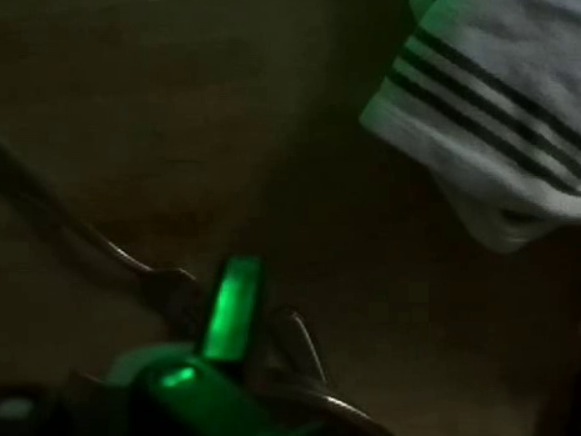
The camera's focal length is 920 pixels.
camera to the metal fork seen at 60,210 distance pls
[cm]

approximately 51.8 centimetres

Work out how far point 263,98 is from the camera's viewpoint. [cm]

approximately 49.8 centimetres

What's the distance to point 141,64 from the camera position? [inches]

approximately 19.5 inches

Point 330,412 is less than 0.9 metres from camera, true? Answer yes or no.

yes

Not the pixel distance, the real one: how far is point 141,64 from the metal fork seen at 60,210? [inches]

approximately 3.7 inches

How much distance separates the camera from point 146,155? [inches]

approximately 20.1 inches

